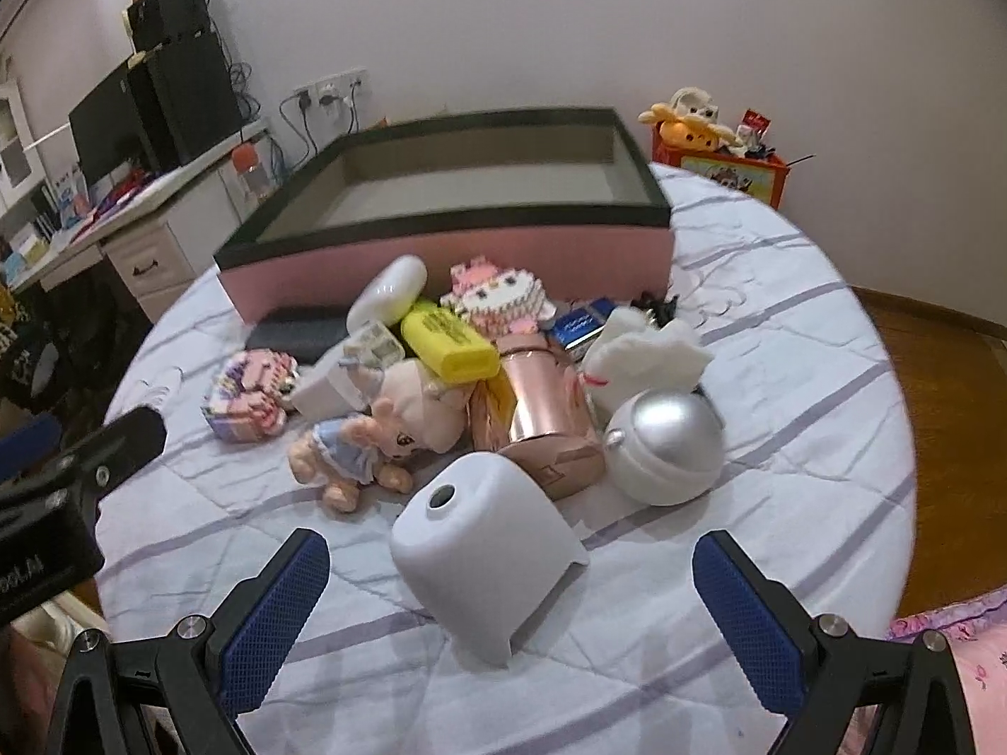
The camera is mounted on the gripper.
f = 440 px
Q: Is the rose-gold tin @ (530, 416) less than 0.8 inches wide? (yes/no)
A: no
Q: What camera-frame translation would place the yellow highlighter @ (443, 343) exactly where the rose-gold tin @ (530, 416) is (left/right, up/down, forward/back)? I need it in inches. Use signs: + is right and down and forward.
A: (1.2, 1.0, -0.1)
